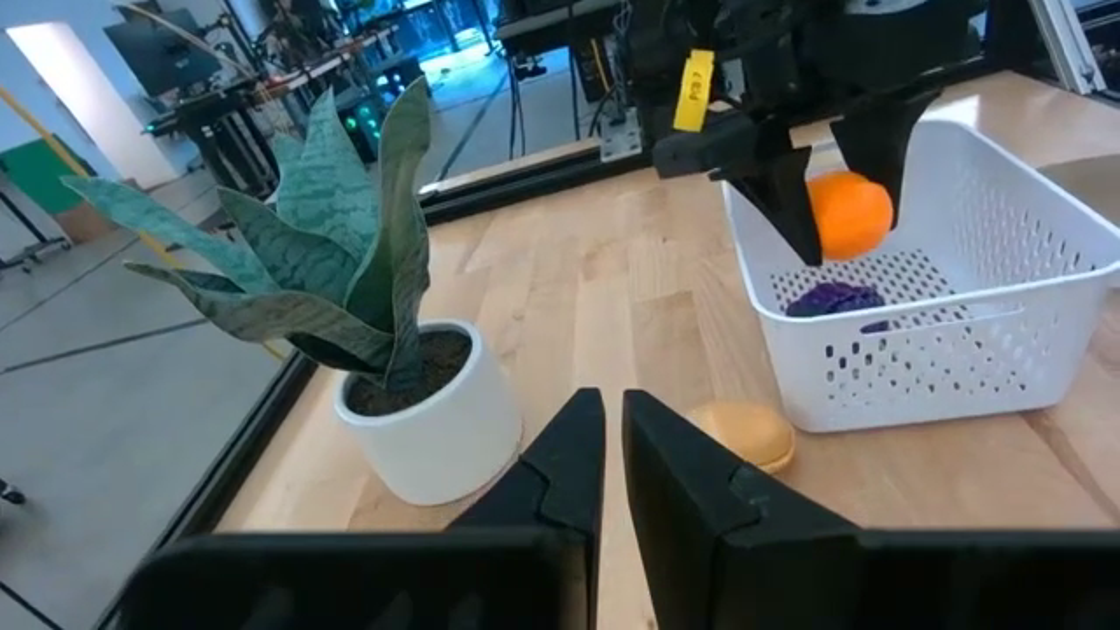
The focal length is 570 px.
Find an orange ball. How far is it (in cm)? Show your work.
Position in the image: (853, 209)
Edge pixels: (843, 173), (863, 252)
Size in pixels = sqrt((863 - 843)^2 + (252 - 173)^2) = 81 px
True size ≈ 4.7 cm
Depth = focal length * true size / size in pixels = 570 * 4.7 / 81 = 33.1 cm
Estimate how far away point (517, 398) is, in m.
0.406
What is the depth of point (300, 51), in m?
3.810
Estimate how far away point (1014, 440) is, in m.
0.264
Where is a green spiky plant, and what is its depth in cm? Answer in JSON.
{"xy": [305, 254], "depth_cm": 28.6}
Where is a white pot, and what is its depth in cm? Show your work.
Position in the image: (441, 445)
Edge pixels: (370, 459), (502, 371)
Size in pixels = sqrt((502 - 370)^2 + (459 - 371)^2) = 159 px
True size ≈ 9.4 cm
Depth = focal length * true size / size in pixels = 570 * 9.4 / 159 = 33.7 cm
